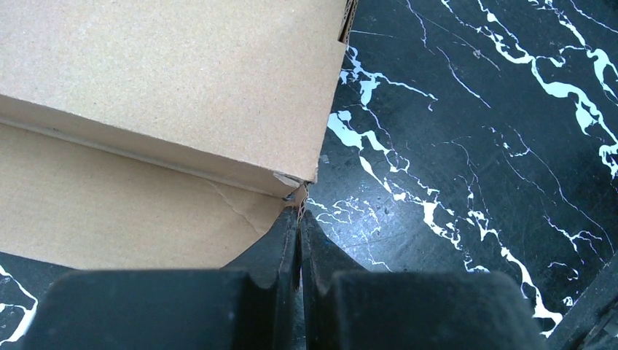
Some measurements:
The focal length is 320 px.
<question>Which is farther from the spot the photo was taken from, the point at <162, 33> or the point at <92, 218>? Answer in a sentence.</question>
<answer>The farther one is the point at <92, 218>.</answer>
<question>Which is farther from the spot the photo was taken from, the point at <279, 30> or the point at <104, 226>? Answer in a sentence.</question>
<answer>The farther one is the point at <104, 226>.</answer>
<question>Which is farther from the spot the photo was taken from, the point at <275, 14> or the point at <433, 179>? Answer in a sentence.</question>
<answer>The farther one is the point at <433, 179>.</answer>
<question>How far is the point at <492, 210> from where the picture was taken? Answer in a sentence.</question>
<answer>That's 20.0 cm.</answer>
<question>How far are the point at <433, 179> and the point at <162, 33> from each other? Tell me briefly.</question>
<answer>16.6 cm</answer>
